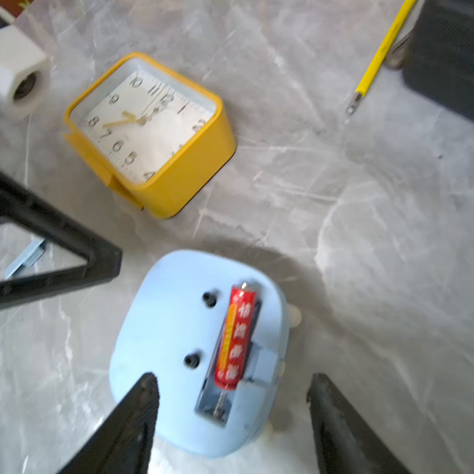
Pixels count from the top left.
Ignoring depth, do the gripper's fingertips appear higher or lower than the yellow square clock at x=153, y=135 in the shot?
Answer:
lower
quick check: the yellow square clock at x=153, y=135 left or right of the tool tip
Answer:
left
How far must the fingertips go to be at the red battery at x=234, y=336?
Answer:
1.4 inches
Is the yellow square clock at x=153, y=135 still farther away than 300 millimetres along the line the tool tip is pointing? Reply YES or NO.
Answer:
NO
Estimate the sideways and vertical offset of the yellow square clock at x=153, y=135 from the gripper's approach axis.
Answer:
2.7 inches to the left, 2.3 inches up
